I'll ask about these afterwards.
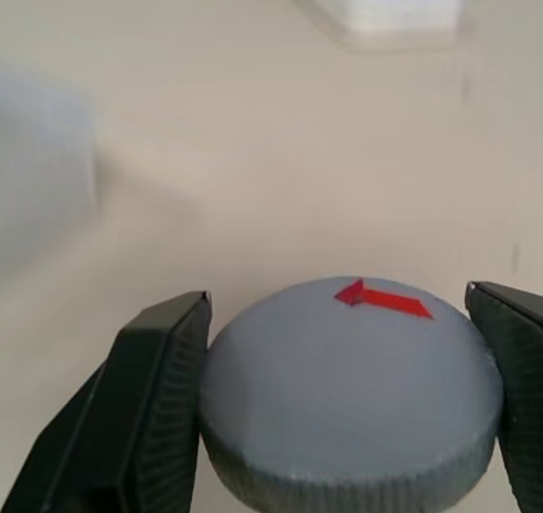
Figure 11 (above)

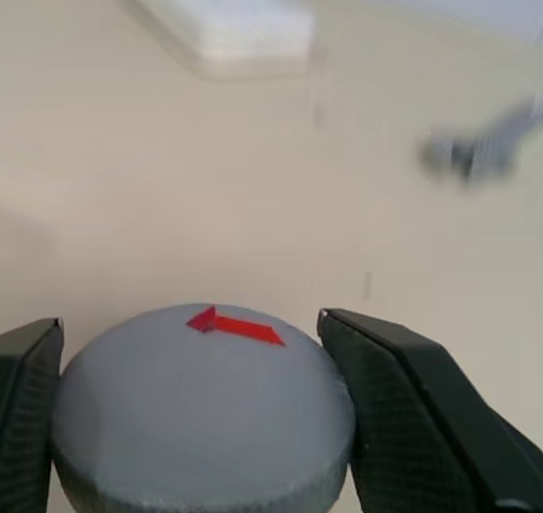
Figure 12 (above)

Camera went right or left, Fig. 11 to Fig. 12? right
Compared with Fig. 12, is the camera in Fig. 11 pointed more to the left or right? left
